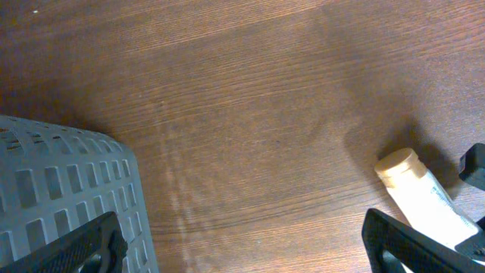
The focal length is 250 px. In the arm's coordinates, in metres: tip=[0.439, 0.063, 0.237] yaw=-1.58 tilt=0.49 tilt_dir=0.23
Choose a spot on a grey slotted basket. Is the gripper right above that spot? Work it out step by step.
Grey slotted basket: at (70, 177)
Where the gripper would land: (265, 165)
Error right in the image ≈ -0.165 m
Error up in the image ≈ -0.001 m
Image right, in the arm's axes = (cos(yaw), sin(yaw)) = (cos(-1.58), sin(-1.58)) = (-0.009, -1.000)
Image up, in the arm's axes = (-sin(yaw), cos(yaw)) = (1.000, -0.009)
Move = error right × image right + error up × image up = -0.165 × (-0.009, -1.000) + (-0.001) × (1.000, -0.009) = (0.000, 0.165) m
Target = tip + move = (0.439, 0.063) + (0.000, 0.165) = (0.439, 0.228) m
Length of the move = √(0.000² + 0.165²) = 0.165 m
Lined up (within 0.02 m)? 0.165 ≥ 0.02, so no
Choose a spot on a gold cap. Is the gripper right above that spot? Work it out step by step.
Gold cap: at (399, 167)
Where the gripper would land: (265, 165)
Error right in the image ≈ 0.159 m
Error up in the image ≈ 0.004 m
Image right, in the arm's axes = (cos(yaw), sin(yaw)) = (cos(-1.58), sin(-1.58)) = (-0.009, -1.000)
Image up, in the arm's axes = (-sin(yaw), cos(yaw)) = (1.000, -0.009)
Move = error right × image right + error up × image up = 0.159 × (-0.009, -1.000) + 0.004 × (1.000, -0.009) = (0.003, -0.159) m
Target = tip + move = (0.439, 0.063) + (0.003, -0.159) = (0.442, -0.096) m
Length of the move = √(0.003² + (-0.159)²) = 0.159 m
Lined up (within 0.02 m)? 0.159 ≥ 0.02, so no
